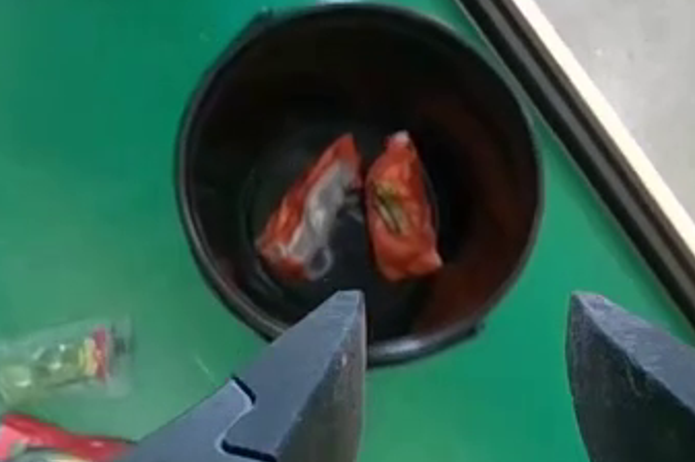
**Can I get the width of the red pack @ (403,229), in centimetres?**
I'd say 3.3 cm.

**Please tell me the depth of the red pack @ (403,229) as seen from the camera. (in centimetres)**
About 36.3 cm.

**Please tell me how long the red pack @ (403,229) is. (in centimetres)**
Approximately 7.1 cm.

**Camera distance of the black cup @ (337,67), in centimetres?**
32.1 cm from the camera.

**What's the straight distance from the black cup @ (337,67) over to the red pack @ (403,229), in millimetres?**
Estimated: 94 mm.

